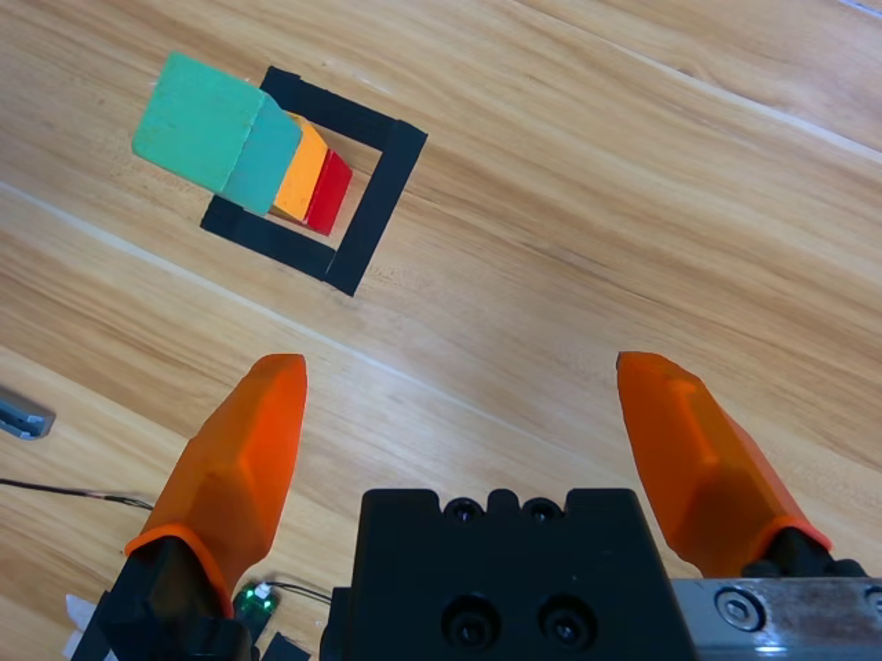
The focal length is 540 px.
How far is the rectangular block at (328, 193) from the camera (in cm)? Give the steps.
Physical size ≈ 4.0 cm
Opposite edges: (316, 230), (341, 159)
Apparent size = √((341 − 316)² + (230 − 159)²) = 75 px
Depth = focal length × physical size ÷ apparent size = 540 × 4.0 ÷ 75 = 28.8 cm
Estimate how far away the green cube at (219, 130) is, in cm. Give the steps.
Physical size ≈ 4.0 cm
Opposite edges: (194, 182), (244, 81)
Apparent size = √((244 − 194)² + (182 − 81)²) = 113 px
Depth = focal length × physical size ÷ apparent size = 540 × 4.0 ÷ 113 = 19.1 cm
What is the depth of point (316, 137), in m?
0.25
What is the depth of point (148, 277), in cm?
32.2
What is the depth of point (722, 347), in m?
0.30
